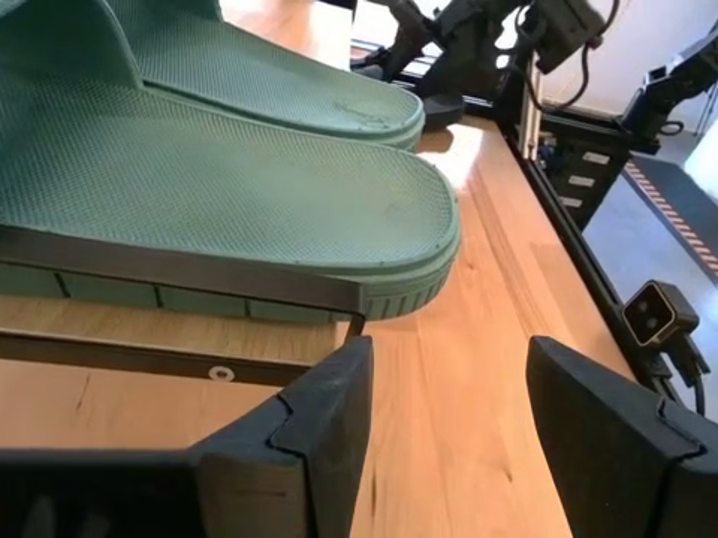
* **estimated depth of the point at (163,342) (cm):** 10.5
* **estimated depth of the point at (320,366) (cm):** 8.7
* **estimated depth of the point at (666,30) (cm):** 279.1
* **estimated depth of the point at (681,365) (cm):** 35.5
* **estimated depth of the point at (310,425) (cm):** 6.6
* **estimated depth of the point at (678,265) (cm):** 196.9
